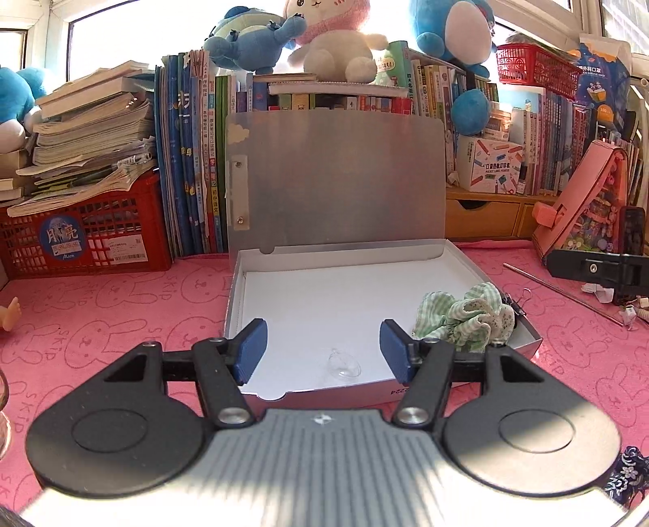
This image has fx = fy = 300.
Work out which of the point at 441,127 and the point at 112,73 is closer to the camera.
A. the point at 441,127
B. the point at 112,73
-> B
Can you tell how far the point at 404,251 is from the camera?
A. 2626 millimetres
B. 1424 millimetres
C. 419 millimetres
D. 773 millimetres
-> C
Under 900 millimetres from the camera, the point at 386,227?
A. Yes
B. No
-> A
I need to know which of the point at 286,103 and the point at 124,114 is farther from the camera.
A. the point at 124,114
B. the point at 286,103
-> B
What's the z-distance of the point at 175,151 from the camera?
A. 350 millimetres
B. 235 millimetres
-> A
